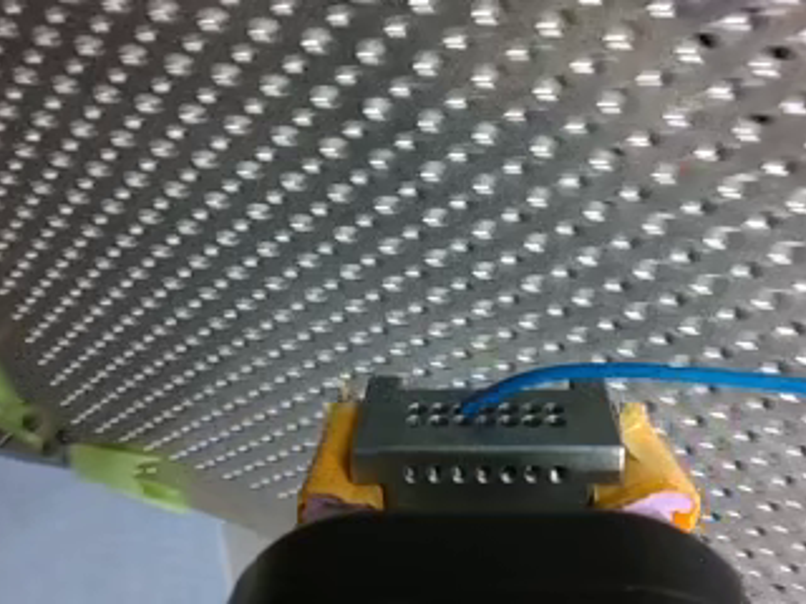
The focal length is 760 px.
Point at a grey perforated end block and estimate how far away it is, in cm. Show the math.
Position in the image: (517, 459)
Edge pixels: (356, 442), (623, 449)
Size in the image = √((623 - 356)² + (449 - 442)²) = 267 px
True size ≈ 4.0 cm
Depth = focal length · true size / size in the image = 760 · 4.0 / 267 = 11.4 cm
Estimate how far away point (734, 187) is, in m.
0.234
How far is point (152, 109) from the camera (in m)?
0.300
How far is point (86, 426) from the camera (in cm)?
52.2
